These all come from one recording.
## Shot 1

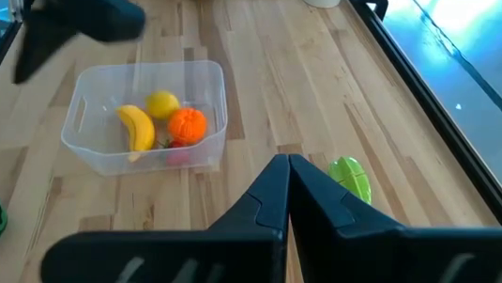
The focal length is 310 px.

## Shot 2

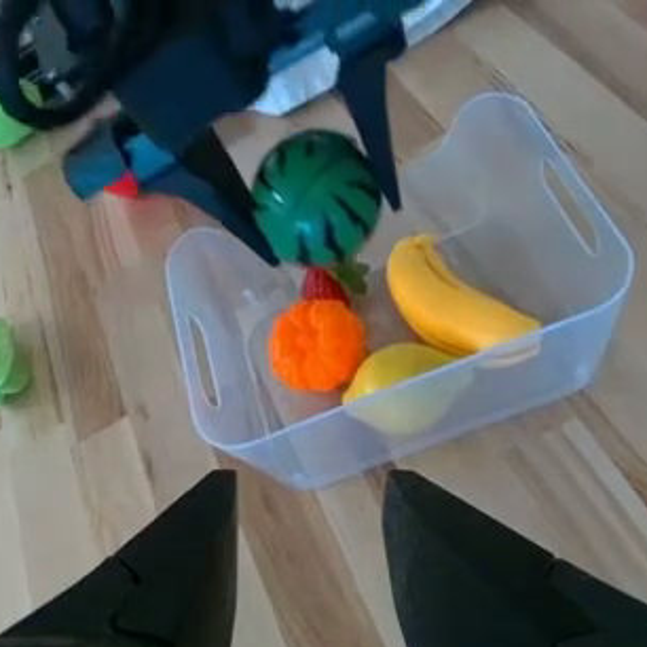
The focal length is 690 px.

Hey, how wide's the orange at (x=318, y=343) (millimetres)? 52 millimetres.
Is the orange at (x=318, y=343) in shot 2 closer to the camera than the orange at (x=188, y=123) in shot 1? Yep.
